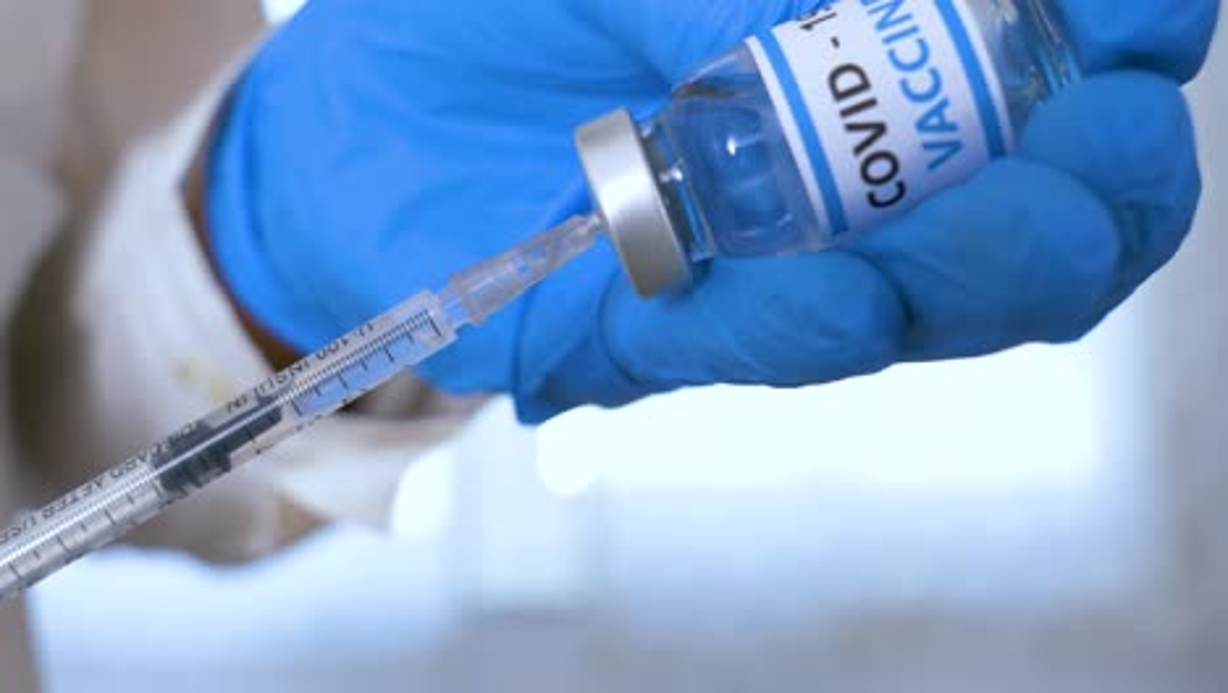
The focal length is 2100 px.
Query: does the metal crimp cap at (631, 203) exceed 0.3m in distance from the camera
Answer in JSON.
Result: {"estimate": false}
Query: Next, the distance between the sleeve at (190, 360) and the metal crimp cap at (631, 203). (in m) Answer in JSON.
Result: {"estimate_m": 0.110}
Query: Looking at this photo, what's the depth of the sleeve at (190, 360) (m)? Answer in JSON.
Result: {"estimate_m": 0.308}
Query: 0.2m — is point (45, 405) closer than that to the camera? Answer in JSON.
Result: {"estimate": false}
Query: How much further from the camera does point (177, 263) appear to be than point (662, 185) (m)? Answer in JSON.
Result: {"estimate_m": 0.080}
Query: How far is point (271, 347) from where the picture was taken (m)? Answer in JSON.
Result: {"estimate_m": 0.312}
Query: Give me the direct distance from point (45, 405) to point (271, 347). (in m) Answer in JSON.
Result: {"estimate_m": 0.041}
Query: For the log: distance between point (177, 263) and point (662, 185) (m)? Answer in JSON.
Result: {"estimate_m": 0.105}
